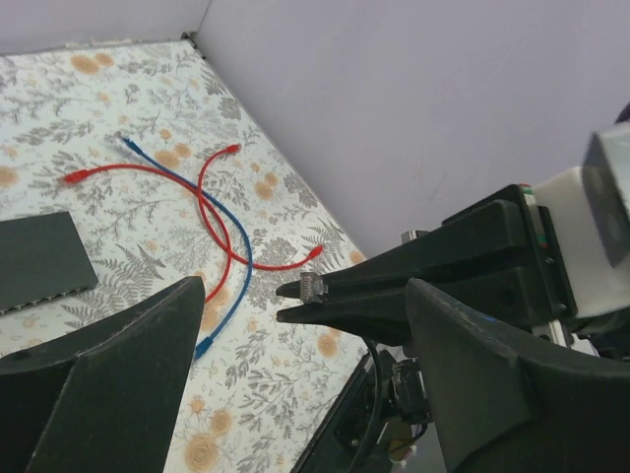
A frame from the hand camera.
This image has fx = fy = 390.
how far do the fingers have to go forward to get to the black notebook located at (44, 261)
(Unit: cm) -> 17.3 centimeters
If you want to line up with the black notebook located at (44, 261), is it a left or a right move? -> Left
